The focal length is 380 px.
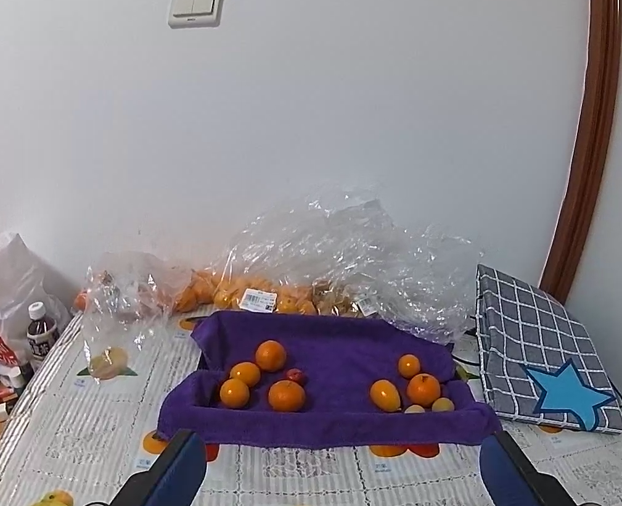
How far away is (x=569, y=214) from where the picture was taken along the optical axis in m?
0.70

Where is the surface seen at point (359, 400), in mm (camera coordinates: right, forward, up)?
(59, 436, -179)

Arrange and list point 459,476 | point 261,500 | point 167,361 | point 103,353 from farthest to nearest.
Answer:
point 167,361 → point 103,353 → point 459,476 → point 261,500

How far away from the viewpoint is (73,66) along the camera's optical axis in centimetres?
54.8

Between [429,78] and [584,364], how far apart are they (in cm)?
56.9

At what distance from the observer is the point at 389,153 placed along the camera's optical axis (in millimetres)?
670

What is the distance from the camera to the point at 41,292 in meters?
0.57

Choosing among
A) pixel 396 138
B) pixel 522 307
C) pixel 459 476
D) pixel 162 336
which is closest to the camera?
pixel 459 476

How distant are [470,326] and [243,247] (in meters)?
0.42

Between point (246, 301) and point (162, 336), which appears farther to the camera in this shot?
point (246, 301)

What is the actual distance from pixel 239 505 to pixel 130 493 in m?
0.28

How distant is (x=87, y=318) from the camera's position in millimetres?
460

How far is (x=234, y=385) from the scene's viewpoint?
0.40 meters

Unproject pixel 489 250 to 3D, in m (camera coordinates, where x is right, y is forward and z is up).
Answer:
(0.377, 0.749, 0.018)

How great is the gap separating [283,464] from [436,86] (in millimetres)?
653

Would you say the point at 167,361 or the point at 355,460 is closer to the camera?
the point at 355,460

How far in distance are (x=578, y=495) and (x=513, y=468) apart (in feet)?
1.26

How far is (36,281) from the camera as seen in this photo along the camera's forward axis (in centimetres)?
55.5

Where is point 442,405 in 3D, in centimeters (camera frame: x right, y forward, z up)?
(15.7, 40.5, -17.8)

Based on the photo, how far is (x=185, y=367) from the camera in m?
0.47

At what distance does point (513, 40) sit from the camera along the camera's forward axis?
59.7 centimetres

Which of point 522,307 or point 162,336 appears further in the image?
point 522,307

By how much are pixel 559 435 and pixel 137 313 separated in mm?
616
